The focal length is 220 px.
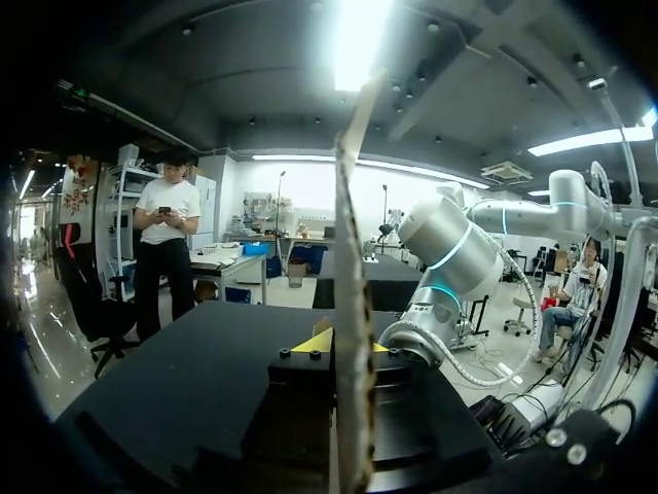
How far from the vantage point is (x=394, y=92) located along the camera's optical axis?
2688 mm

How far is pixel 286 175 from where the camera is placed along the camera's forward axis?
4633 millimetres

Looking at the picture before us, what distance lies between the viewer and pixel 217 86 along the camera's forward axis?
7.722 feet

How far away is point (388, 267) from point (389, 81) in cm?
285.0

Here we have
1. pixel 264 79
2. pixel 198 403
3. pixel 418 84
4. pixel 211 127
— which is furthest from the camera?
pixel 211 127

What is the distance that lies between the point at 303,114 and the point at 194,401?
4.69m

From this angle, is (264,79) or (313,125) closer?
(264,79)

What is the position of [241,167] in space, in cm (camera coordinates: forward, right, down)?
(449.9, -234.1, -208.9)

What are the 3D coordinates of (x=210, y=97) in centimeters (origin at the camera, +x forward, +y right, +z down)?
(260.9, -233.4, -285.2)

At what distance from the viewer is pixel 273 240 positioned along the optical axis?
4.22 meters

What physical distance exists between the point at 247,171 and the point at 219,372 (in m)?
5.12

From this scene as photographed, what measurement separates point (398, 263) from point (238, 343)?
1.50 metres

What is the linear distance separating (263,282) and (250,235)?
2387 millimetres

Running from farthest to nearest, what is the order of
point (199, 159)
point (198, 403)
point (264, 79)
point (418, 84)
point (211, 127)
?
point (199, 159) > point (211, 127) > point (264, 79) > point (418, 84) > point (198, 403)

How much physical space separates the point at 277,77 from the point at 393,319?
361.2 cm

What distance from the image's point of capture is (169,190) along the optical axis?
1.08m

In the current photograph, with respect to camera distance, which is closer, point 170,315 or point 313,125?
point 170,315

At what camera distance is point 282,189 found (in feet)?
15.23

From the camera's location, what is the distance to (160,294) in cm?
232.8

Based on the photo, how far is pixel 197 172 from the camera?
320.4 cm

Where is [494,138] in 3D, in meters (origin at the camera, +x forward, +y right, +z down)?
(3.279, 3.354, -2.515)

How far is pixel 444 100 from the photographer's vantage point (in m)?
2.61

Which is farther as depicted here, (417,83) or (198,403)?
(417,83)
